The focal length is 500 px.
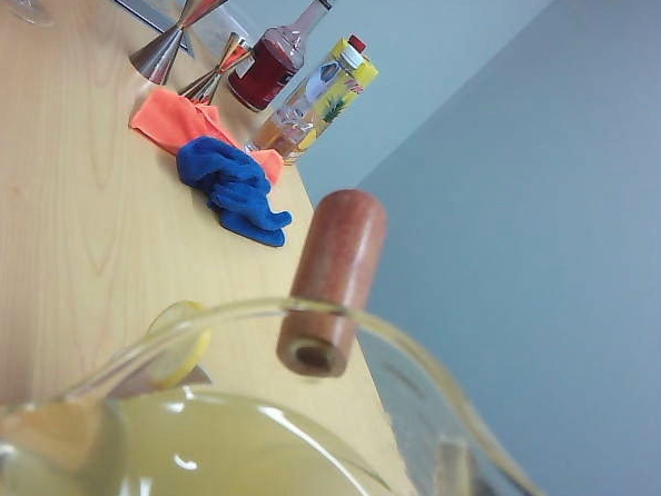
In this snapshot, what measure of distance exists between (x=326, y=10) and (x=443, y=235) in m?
1.30

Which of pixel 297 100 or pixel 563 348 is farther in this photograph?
pixel 563 348

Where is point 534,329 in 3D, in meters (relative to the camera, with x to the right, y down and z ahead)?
(0.683, 0.274, 1.681)

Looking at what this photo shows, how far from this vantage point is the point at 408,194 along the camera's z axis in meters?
2.30

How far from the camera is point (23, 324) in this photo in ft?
1.18

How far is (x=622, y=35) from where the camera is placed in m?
1.86

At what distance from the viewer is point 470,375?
1792mm

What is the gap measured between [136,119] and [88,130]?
0.09m

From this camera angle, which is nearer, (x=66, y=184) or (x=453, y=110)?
(x=66, y=184)

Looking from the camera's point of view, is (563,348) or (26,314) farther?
(563,348)

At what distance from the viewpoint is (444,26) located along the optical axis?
207.8 cm

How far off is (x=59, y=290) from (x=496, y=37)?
7.279 feet

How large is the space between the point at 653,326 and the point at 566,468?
486 mm

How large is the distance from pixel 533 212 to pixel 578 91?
50.0 centimetres

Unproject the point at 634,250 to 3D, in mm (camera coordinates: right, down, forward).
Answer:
(941, 9, 1551)

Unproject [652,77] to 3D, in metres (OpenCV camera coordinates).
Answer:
(1.101, -0.584, 1.716)

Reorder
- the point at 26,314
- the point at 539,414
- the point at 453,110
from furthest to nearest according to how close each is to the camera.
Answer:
the point at 453,110 > the point at 539,414 > the point at 26,314

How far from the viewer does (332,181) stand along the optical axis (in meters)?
2.52

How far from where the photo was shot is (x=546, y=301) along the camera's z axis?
1.68m

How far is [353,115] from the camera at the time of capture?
2.26 metres

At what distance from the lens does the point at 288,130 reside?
843 mm

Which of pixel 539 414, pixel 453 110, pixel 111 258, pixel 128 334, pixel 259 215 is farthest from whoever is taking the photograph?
pixel 453 110

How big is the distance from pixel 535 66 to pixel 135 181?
6.428ft
